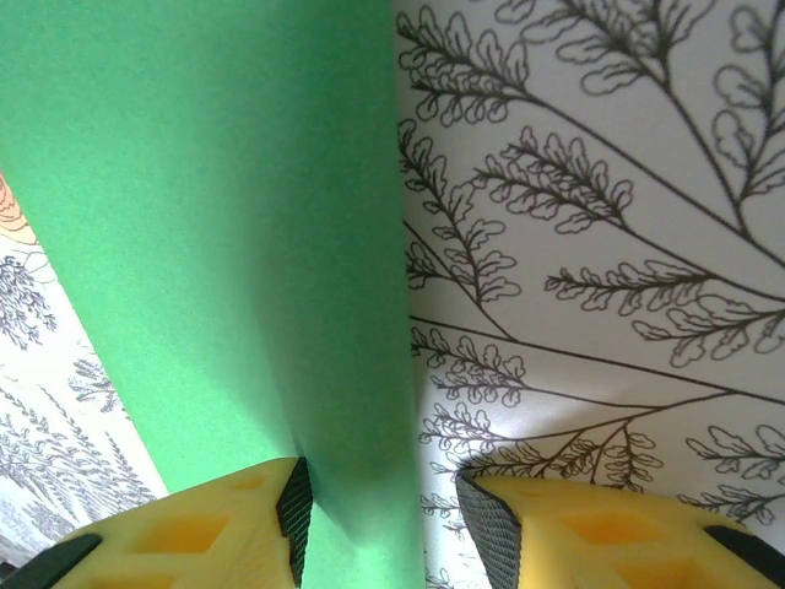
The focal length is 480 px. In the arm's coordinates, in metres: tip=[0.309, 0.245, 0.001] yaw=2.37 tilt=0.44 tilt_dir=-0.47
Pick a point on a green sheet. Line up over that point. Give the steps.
Green sheet: at (198, 150)
Going straight down, the gripper lands at: (402, 476)
Gap right in the picture: about -0.031 m
Gap up in the picture: about 0.061 m
Picture right, in the arm's axes = (cos(yaw), sin(yaw)) = (cos(2.37), sin(2.37)) = (-0.717, 0.697)
Picture up, in the arm's axes = (-sin(yaw), cos(yaw)) = (-0.697, -0.717)
Move = gap right * picture right + gap up * picture up = -0.031 * (-0.717, 0.697) + 0.061 * (-0.697, -0.717) = (-0.020, -0.065) m
Target = tip + move = (0.309, 0.245) + (-0.020, -0.065) = (0.289, 0.180) m
Distance to move = sqrt((-0.020)^2 + (-0.065)^2) = 0.068 m
Lined up before moving (within 0.02 m)? 0.068 >= 0.02, so no
